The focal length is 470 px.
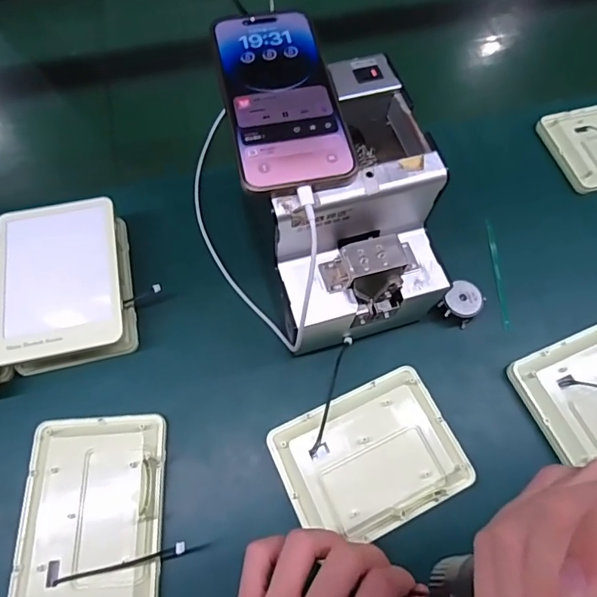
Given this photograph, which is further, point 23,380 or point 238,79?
point 23,380

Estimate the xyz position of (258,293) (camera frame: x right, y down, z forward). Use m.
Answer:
(-0.037, -0.006, 0.427)

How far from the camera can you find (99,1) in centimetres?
62.1

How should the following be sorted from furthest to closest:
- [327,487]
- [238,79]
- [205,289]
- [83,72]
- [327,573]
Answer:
1. [83,72]
2. [205,289]
3. [327,487]
4. [238,79]
5. [327,573]

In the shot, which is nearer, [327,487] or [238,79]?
[238,79]

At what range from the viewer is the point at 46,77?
55.7 centimetres

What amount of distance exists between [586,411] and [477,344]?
0.093 m

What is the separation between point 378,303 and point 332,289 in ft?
0.126

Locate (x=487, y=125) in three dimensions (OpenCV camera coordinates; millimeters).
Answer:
(215, -199, 527)

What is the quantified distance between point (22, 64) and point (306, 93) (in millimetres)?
461

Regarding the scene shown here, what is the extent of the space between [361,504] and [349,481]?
1.7cm

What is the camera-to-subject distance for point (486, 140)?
523mm

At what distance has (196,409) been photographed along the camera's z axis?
0.392 meters

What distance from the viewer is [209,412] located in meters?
0.392

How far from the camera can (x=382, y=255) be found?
338 mm

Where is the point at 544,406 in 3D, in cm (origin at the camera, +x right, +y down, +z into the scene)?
(19.8, 8.6, 39.4)

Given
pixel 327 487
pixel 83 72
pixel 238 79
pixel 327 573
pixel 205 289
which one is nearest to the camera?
pixel 327 573

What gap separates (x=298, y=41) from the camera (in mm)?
337

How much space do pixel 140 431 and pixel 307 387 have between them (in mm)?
137

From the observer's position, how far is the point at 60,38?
59.4 cm

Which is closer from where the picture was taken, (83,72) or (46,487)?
(46,487)

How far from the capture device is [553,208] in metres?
0.498

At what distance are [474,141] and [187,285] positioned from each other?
35.4 cm
